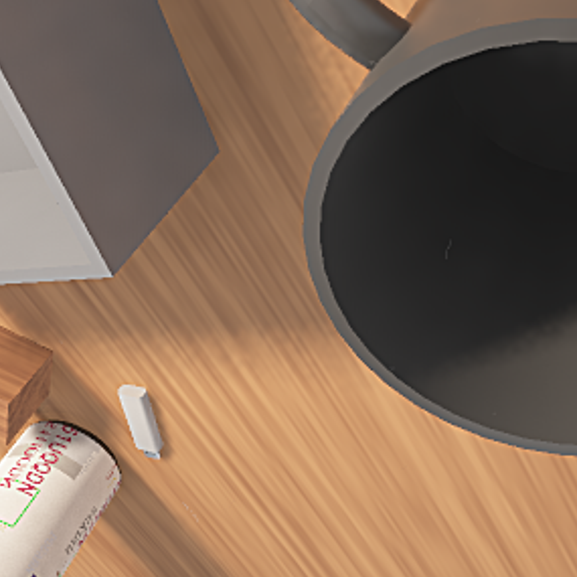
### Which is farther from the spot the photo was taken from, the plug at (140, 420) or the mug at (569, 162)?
The plug is more distant.

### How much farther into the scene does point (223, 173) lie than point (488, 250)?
The gap is 79 millimetres.

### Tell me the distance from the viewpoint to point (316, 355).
Point (316, 355) sits about 304 millimetres away.

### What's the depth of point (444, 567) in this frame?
The camera is 362 millimetres from point (444, 567).

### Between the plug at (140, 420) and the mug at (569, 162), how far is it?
That's roughly 225 millimetres.

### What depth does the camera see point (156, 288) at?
The depth is 312 millimetres.

